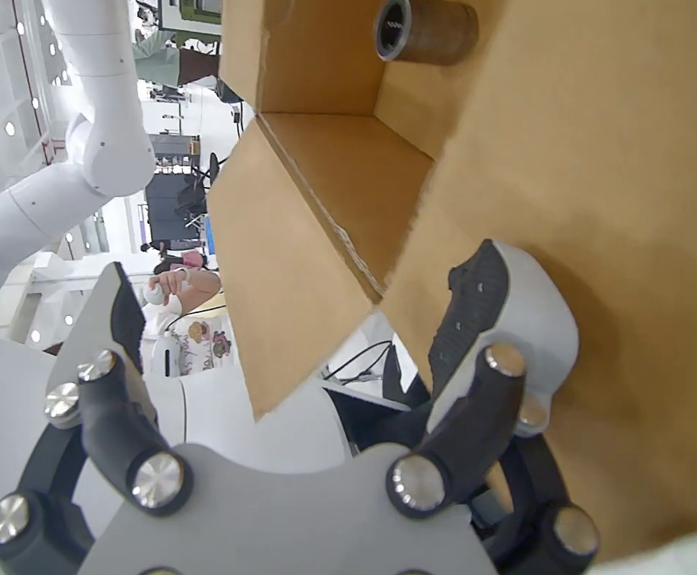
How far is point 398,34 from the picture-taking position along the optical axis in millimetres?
273

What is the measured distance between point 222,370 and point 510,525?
411 mm

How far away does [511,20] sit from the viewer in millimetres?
99

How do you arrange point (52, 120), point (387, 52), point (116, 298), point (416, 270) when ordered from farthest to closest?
point (52, 120)
point (387, 52)
point (416, 270)
point (116, 298)

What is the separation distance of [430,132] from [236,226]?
0.720 feet

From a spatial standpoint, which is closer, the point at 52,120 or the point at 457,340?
the point at 457,340

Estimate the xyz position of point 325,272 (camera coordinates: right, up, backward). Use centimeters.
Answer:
(-1.7, 1.0, -22.2)

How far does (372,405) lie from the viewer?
65.1cm

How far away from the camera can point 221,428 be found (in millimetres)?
359

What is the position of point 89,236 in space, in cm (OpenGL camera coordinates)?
(-474.0, 88.5, -555.6)

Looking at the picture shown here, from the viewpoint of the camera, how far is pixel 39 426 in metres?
0.273

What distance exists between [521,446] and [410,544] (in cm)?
4.0

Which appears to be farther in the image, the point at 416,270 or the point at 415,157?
the point at 415,157

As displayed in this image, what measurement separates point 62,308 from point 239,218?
672.7 cm

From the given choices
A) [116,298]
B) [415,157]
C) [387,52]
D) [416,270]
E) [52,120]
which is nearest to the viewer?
[116,298]

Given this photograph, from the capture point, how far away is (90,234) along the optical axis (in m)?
5.550

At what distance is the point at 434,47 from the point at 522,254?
0.250 metres

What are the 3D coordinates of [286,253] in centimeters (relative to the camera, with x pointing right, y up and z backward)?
(-5.0, 2.6, -25.8)

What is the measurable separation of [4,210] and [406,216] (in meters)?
0.514

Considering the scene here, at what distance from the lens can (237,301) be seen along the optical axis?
0.290 meters

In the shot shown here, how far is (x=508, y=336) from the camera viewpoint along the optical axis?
86 millimetres

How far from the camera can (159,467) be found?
5.7 centimetres

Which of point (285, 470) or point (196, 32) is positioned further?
point (196, 32)
